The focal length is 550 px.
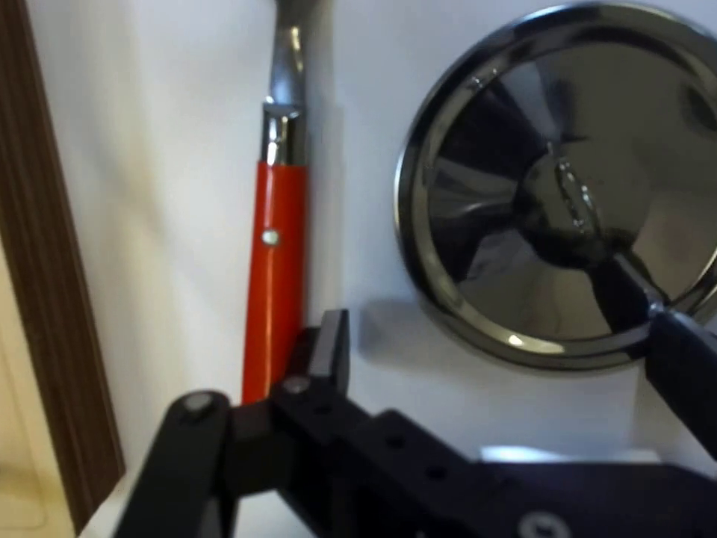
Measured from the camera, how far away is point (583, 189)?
14.5 cm

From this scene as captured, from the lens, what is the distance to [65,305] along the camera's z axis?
0.550 feet

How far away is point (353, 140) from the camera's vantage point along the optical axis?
15.1cm

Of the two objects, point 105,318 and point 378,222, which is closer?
point 378,222

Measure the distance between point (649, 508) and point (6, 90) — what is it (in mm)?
175

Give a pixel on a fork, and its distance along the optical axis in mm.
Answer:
[278,270], 152 mm

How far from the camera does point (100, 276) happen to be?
175 millimetres

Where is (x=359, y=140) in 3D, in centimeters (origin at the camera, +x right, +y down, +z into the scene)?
(0.0, -3.5, 15.0)

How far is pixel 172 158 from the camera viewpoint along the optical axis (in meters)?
0.160

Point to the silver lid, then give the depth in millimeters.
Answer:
(587,187), 144 millimeters

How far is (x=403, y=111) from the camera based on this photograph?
147 millimetres

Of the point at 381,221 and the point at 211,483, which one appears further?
the point at 381,221

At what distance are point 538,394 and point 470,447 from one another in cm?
2.8

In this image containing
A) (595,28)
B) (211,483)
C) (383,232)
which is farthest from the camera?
(383,232)

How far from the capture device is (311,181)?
156 mm

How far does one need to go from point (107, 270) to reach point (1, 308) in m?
0.030

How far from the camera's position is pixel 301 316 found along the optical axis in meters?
0.163

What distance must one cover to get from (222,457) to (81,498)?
10.2cm

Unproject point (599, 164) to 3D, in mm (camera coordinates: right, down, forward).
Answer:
(64, -28, 142)
